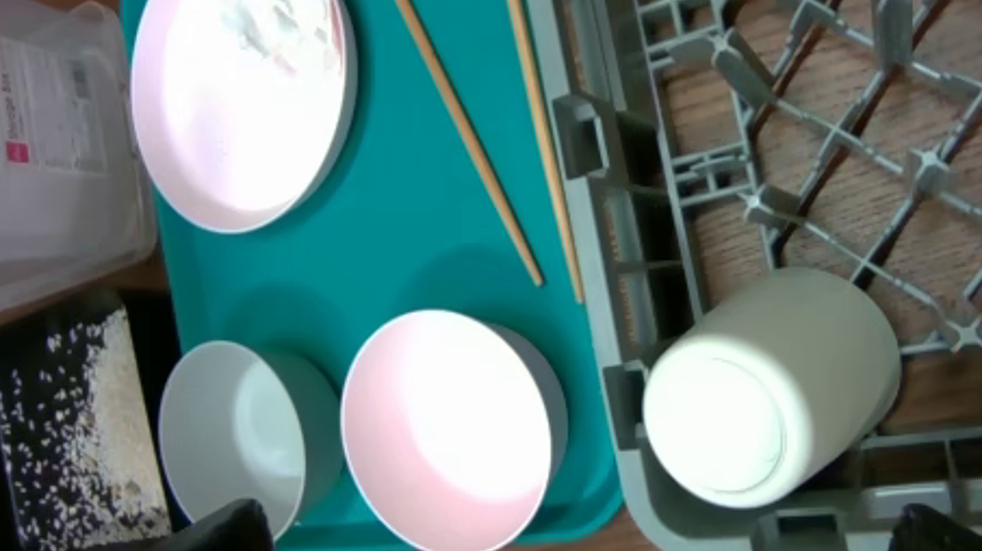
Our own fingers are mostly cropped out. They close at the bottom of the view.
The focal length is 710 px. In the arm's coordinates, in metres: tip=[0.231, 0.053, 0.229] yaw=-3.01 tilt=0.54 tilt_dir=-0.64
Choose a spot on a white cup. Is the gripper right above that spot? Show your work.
White cup: pixel (772, 385)
Where the gripper would land: (744, 380)
Offset right in the picture: about 0.008 m
Offset up in the picture: about 0.000 m
Picture right, in the arm's axes = (cos(yaw), sin(yaw)) = (cos(-3.01), sin(-3.01)) = (-0.991, -0.131)
Picture up, in the arm's axes = (-sin(yaw), cos(yaw)) = (0.131, -0.991)
Move = offset right * picture right + offset up * picture up = 0.008 * (-0.991, -0.131) + 0.000 * (0.131, -0.991) = (-0.008, -0.001) m
New position = tip + move = (0.231, 0.053) + (-0.008, -0.001) = (0.223, 0.052) m
Length of the move = sqrt((-0.008)^2 + (-0.001)^2) = 0.008 m
Lined up (within 0.02 m)? 0.008 < 0.02, so yes
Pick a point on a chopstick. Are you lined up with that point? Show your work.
Chopstick: pixel (493, 185)
Where the gripper would land: (744, 380)
Offset right in the picture: about -0.151 m
Offset up in the picture: about 0.069 m
Picture right, in the arm's axes = (cos(yaw), sin(yaw)) = (cos(-3.01), sin(-3.01)) = (-0.991, -0.131)
Picture up, in the arm's axes = (-sin(yaw), cos(yaw)) = (0.131, -0.991)
Move = offset right * picture right + offset up * picture up = -0.151 * (-0.991, -0.131) + 0.069 * (0.131, -0.991) = (0.159, -0.049) m
New position = tip + move = (0.231, 0.053) + (0.159, -0.049) = (0.390, 0.004) m
Length of the move = sqrt(0.159^2 + (-0.049)^2) = 0.166 m
Lined up (within 0.02 m)? 0.166 >= 0.02, so no
